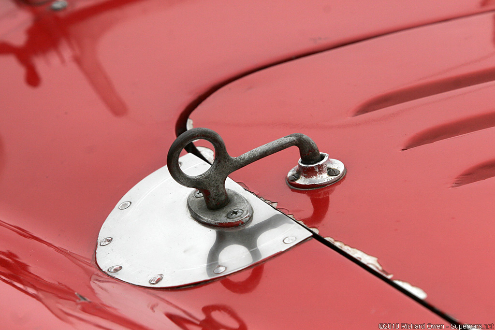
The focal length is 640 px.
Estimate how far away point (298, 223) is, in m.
0.406
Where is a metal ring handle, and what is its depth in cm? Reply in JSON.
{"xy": [230, 163], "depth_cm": 41.0}
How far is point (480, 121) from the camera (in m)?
0.468
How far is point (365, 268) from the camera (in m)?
0.369
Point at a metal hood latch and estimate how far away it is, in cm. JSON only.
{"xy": [203, 217], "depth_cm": 41.9}
